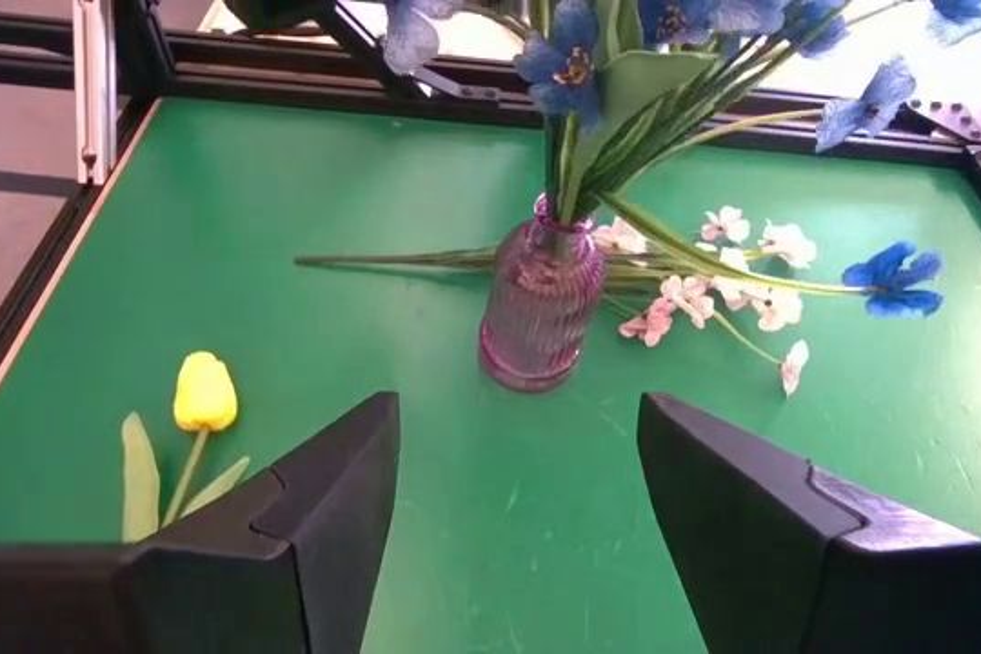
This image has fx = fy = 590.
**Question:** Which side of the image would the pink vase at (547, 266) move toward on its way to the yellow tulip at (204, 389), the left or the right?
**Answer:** left

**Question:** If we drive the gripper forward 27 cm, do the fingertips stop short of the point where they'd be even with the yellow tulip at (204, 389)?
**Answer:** No.

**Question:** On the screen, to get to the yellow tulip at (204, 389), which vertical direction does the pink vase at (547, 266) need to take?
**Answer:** down

